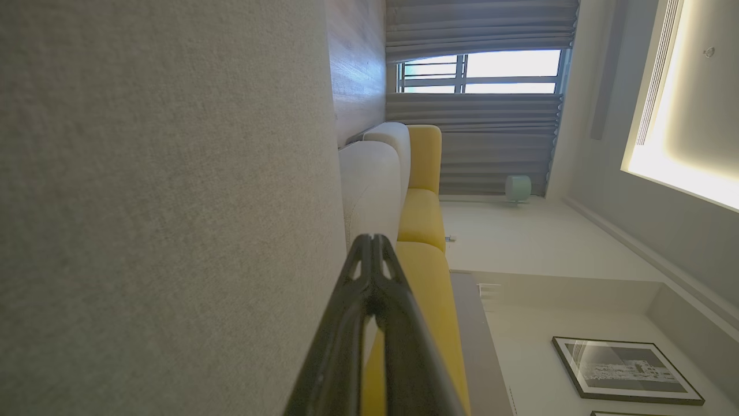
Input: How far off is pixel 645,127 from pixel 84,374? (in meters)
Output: ~3.388 m
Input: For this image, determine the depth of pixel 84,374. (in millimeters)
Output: Its depth is about 91 mm.
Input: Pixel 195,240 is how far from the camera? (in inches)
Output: Somewhere near 5.2 in.
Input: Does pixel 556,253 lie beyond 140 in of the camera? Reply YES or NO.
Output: NO
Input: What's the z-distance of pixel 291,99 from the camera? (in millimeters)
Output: Looks like 223 mm.
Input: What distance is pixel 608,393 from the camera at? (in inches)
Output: It's roughly 53.7 in from the lens.
